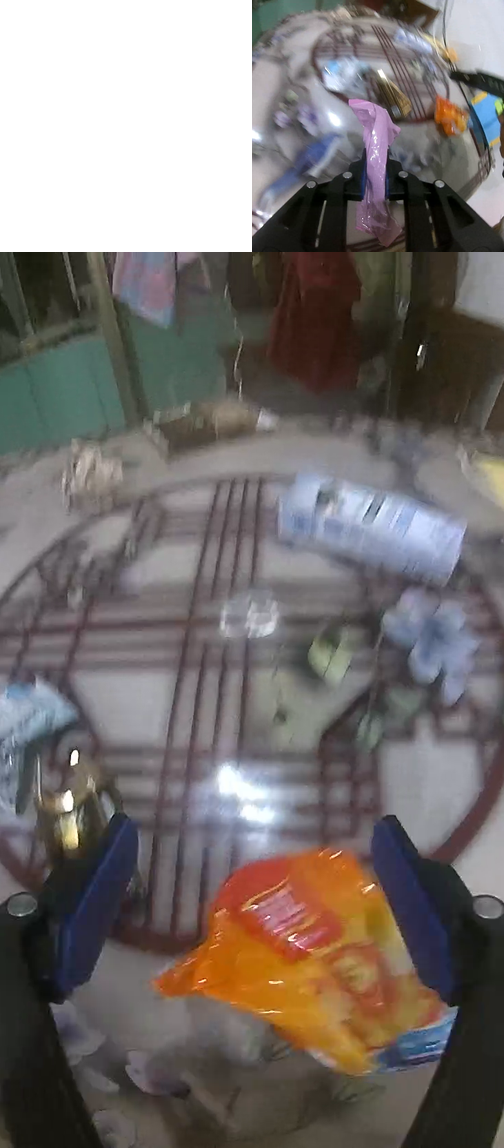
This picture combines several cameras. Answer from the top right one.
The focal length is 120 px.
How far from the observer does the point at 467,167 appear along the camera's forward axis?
0.817 ft

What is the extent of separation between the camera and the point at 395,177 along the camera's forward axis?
0.258 ft

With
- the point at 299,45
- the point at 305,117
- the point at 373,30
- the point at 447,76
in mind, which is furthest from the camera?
the point at 447,76

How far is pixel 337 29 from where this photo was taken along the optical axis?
0.284 meters

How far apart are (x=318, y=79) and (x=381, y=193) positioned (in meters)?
0.218

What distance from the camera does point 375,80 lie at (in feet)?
0.791

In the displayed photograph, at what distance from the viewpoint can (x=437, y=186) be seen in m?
0.063

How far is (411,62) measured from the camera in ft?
1.046

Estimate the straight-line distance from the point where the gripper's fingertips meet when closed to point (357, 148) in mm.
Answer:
58

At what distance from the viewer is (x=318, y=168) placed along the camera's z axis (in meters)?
0.150

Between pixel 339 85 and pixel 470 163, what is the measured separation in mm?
390

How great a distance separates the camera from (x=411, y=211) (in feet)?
0.152

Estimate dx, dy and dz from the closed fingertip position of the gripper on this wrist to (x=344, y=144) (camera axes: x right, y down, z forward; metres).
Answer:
(-0.048, -0.001, 0.045)

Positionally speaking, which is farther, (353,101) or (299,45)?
(299,45)

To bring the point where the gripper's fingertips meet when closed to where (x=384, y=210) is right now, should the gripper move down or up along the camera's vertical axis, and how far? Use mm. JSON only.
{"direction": "down", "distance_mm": 38}

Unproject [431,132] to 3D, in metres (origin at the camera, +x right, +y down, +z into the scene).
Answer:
(0.116, 0.014, 0.242)

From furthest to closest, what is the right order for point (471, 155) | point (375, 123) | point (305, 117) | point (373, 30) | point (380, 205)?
point (373, 30), point (471, 155), point (305, 117), point (375, 123), point (380, 205)

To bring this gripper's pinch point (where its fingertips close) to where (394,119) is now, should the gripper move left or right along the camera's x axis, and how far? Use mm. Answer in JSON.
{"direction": "right", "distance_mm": 34}

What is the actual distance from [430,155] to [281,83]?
0.337 metres

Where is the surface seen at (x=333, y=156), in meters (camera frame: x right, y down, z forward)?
(-0.066, 0.045, 0.165)

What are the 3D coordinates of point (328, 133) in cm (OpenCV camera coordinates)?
(-7.6, 1.2, 17.4)

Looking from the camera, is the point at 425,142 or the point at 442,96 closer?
the point at 425,142

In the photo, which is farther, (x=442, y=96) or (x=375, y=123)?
(x=442, y=96)

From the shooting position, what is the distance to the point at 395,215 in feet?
0.513

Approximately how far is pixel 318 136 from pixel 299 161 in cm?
5.2

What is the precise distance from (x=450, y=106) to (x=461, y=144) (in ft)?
0.436

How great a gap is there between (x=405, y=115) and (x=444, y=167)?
14.8 centimetres
